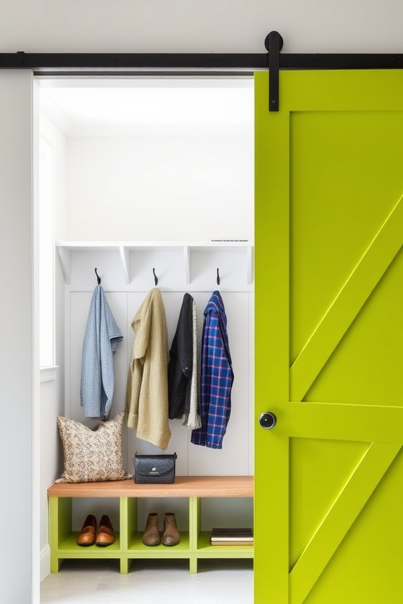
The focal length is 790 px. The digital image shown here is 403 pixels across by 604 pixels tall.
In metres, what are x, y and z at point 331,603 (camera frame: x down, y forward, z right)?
(1.06, 2.66, 0.46)

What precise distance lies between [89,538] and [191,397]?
98 cm

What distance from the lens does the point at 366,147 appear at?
2770 mm

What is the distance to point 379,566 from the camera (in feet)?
8.64

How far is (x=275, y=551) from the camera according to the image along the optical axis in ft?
8.86

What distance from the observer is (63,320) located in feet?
15.8

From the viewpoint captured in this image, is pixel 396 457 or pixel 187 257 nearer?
pixel 396 457

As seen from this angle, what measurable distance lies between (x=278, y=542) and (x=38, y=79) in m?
1.86

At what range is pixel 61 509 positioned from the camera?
174 inches

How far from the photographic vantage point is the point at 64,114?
4.71 metres

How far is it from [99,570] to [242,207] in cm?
234

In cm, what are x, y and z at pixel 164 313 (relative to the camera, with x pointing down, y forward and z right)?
(7, 468, -22)

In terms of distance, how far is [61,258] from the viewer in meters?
4.71

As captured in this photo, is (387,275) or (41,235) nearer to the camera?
(387,275)

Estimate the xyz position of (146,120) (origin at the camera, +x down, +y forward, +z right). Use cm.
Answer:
(-107, 484, -32)

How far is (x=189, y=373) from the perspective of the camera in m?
4.58

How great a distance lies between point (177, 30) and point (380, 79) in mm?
730

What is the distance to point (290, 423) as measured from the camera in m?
2.72

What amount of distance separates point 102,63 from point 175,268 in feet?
6.85

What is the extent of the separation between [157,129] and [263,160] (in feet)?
7.49

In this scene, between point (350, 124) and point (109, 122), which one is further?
point (109, 122)
